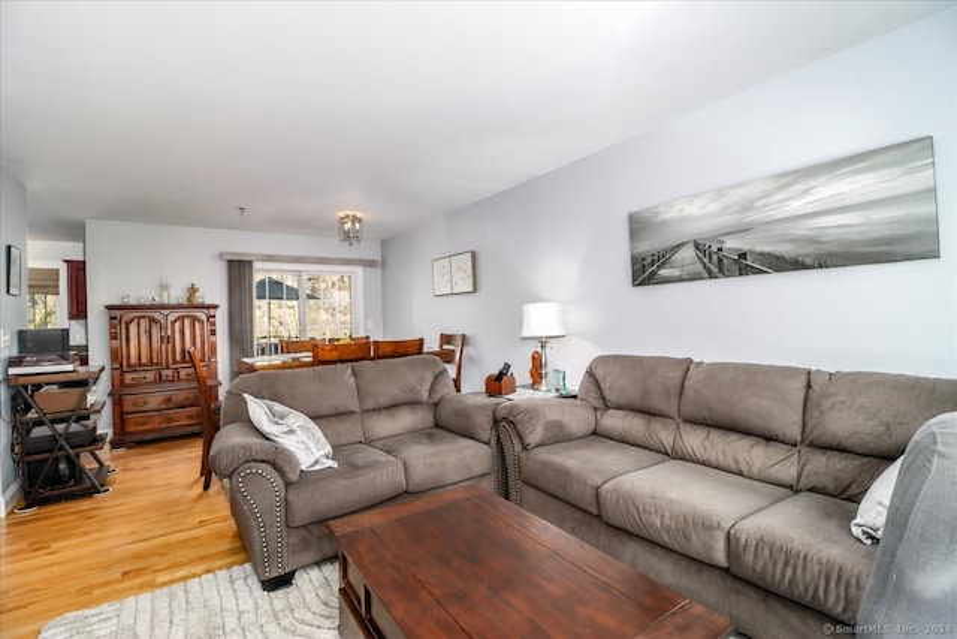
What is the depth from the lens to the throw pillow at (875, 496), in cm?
152.3
